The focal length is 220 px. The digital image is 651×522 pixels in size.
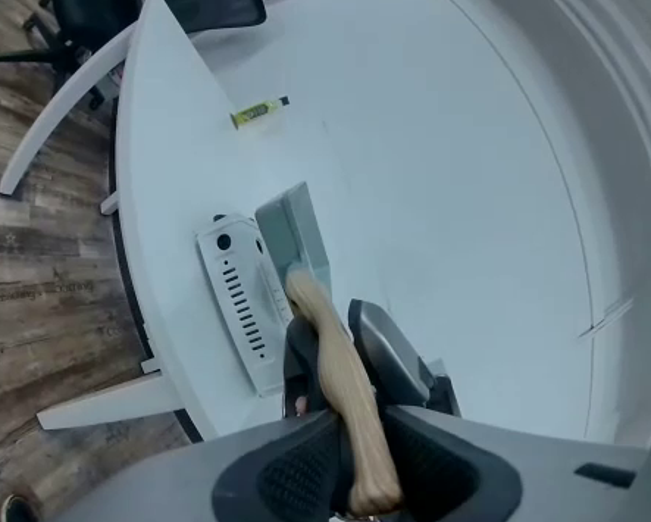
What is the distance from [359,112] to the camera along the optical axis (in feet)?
2.896

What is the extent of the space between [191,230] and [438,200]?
83.0cm

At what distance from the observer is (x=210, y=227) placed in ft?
1.053

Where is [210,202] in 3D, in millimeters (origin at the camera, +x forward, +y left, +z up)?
(433, 229, 122)

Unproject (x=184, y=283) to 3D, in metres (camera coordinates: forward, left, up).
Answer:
(0.273, 0.186, -0.023)

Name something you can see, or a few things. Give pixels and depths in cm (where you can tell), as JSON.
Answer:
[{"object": "pan", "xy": [296, 238]}, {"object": "small yellow-green tube", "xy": [259, 109], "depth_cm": 82.8}]

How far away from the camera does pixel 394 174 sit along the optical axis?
2.754ft

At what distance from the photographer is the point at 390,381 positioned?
10.8cm

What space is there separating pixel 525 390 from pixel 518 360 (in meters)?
0.186

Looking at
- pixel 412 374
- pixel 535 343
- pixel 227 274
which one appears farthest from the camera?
pixel 535 343

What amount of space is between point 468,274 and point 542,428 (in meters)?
1.047

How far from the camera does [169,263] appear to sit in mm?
259

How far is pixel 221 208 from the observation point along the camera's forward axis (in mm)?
468

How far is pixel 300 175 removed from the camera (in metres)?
0.871

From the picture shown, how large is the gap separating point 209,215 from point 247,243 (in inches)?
5.79

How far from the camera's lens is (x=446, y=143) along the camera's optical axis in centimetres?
83.7

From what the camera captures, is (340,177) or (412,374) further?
(340,177)

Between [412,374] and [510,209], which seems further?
[510,209]
